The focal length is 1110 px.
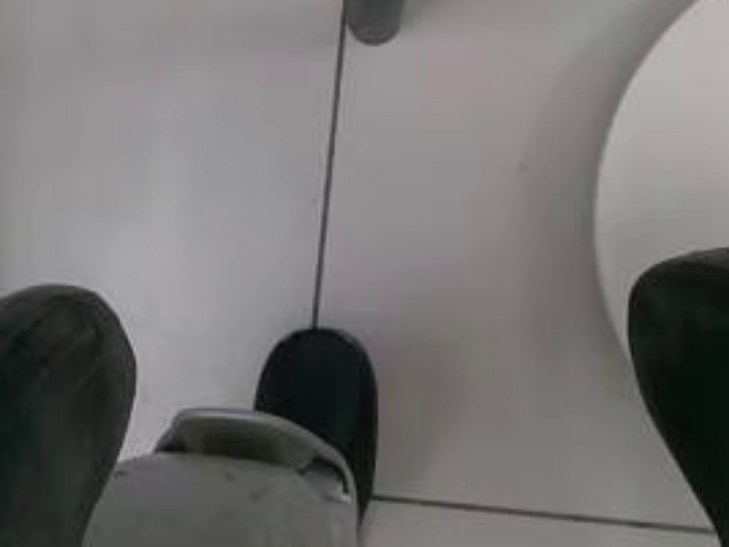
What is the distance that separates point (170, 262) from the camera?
625mm

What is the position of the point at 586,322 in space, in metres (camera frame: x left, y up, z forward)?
(-0.124, -0.027, 0.635)

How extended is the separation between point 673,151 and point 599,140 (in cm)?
5.3

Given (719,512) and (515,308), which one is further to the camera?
(515,308)

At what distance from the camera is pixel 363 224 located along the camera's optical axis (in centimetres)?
63.0

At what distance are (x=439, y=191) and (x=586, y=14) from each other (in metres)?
0.13

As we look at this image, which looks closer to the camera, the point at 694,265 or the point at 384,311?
the point at 694,265

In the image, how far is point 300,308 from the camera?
0.63m

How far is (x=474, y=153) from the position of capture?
632 millimetres

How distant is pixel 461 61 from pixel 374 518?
265mm

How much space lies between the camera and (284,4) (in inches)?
24.91

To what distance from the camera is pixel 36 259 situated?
2.047ft

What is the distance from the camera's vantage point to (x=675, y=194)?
58.6cm

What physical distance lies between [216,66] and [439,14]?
13.2 cm

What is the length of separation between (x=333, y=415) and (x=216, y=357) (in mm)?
79

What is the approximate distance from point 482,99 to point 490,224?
0.235 feet

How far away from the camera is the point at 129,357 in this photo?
0.11 meters

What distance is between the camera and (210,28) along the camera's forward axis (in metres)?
0.63

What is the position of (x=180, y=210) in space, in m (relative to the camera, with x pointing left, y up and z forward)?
(0.106, 0.036, 0.626)

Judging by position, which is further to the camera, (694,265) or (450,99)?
(450,99)

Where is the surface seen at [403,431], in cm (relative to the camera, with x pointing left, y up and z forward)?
(-2.1, -8.8, 63.2)
